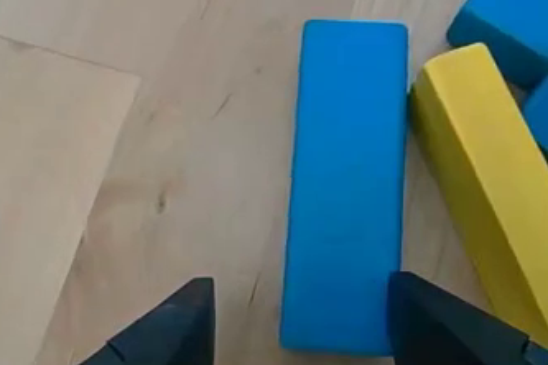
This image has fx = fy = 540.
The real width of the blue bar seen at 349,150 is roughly 2.3 cm.
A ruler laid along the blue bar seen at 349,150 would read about 7.4 cm.
